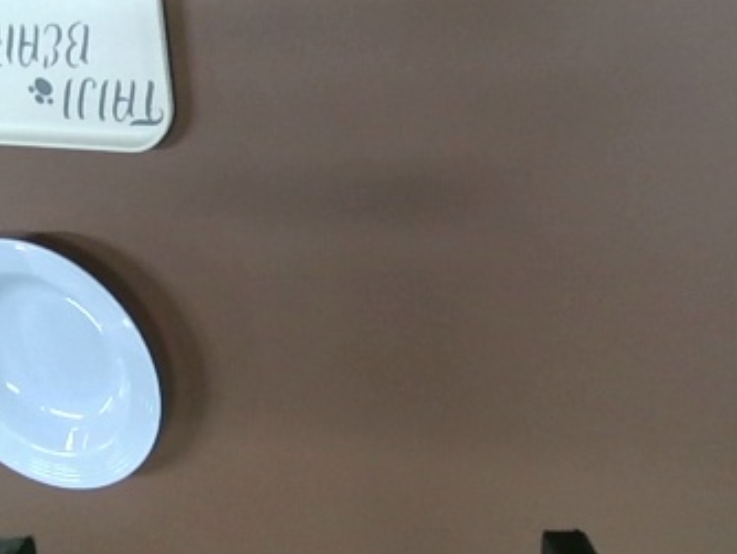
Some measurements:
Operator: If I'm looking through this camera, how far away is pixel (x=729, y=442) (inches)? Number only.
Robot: 21.2
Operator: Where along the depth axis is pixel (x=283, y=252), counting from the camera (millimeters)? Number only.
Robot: 584
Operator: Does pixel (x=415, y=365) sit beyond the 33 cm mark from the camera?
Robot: yep
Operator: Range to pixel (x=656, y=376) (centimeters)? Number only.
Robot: 53.6
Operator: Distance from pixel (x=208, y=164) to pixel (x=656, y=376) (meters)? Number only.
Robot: 0.320
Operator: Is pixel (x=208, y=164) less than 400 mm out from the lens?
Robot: nope
